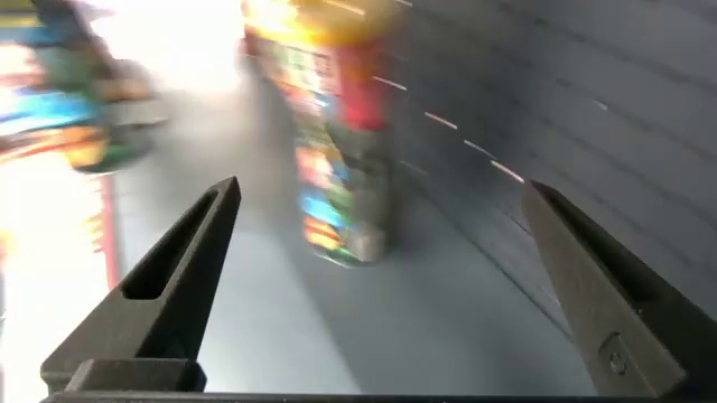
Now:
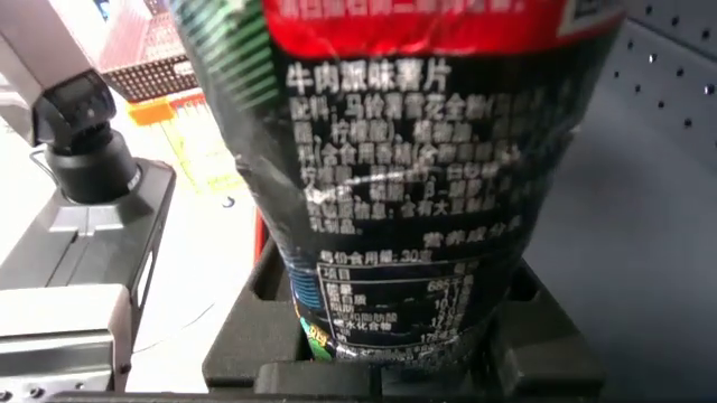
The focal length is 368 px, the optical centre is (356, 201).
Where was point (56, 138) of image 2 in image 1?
out of view
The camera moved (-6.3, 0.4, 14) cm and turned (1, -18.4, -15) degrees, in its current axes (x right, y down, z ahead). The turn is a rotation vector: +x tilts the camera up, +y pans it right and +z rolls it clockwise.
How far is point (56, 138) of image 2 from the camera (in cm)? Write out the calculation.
Match in image 1: out of view, so can't triangulate
Depth ≈ 35.7 cm
